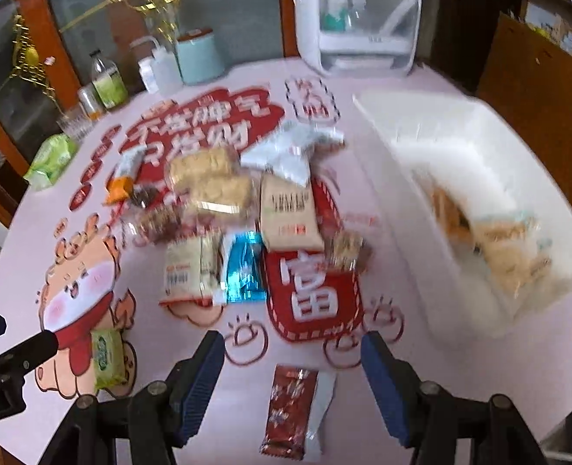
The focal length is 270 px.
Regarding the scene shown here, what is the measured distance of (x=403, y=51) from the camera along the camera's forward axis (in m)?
0.459

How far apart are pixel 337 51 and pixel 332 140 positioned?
288mm

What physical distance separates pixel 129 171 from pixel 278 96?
307mm

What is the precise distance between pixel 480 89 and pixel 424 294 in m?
2.287

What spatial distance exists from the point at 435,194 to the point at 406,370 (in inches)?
8.38

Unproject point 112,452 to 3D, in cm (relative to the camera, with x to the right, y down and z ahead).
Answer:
(-5.7, 6.7, 4.8)

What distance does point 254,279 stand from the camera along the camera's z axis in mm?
240

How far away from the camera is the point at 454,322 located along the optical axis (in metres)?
0.168

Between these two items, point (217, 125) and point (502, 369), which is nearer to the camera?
point (502, 369)

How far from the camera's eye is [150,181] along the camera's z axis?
1.206 ft

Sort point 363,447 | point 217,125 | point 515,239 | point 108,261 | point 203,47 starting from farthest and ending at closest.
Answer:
point 203,47
point 217,125
point 108,261
point 515,239
point 363,447

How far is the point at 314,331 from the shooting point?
23.1 centimetres

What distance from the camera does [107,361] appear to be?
20.5 cm

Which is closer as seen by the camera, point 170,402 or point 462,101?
point 170,402

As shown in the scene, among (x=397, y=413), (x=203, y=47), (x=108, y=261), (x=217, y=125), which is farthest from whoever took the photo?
(x=203, y=47)

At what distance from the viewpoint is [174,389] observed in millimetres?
69

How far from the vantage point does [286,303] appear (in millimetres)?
248

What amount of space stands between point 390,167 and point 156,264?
0.278 m

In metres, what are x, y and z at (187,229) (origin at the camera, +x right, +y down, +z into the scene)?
(-0.118, -0.005, 0.305)

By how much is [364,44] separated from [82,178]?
24.81 inches

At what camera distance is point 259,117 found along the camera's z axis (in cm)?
43.3

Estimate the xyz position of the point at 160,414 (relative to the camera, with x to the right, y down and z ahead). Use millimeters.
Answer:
(-39, 53, 59)
